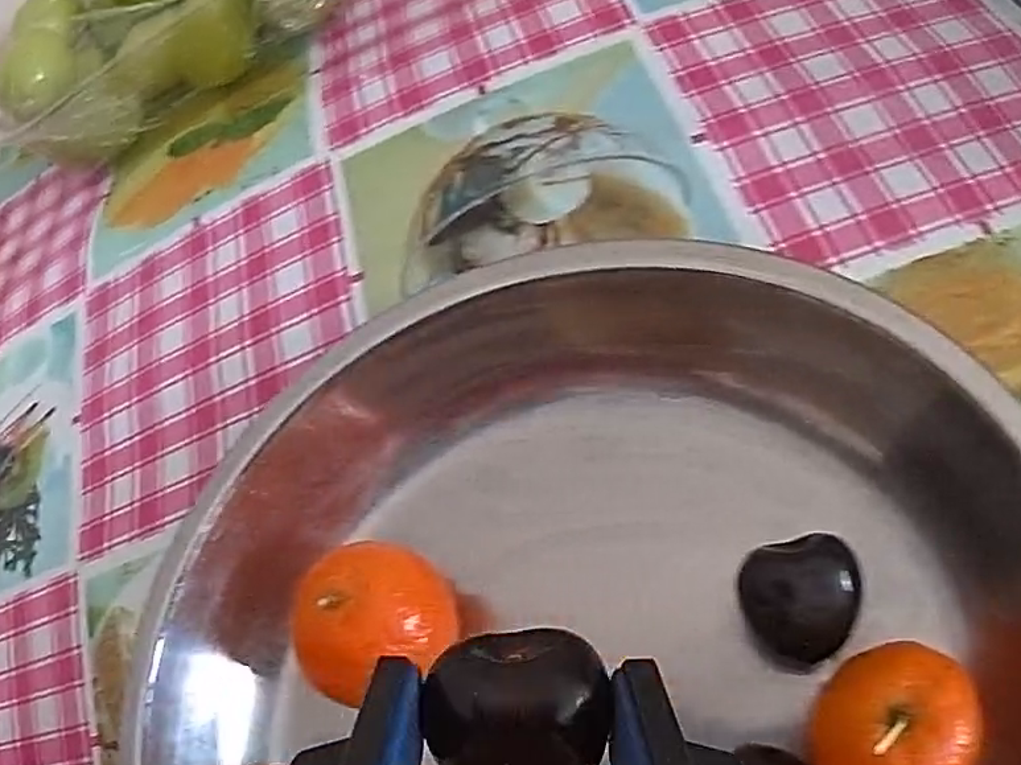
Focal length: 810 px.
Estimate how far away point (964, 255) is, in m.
0.192
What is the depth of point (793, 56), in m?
0.234
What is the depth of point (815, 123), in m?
0.223
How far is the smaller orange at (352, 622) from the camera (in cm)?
18.9
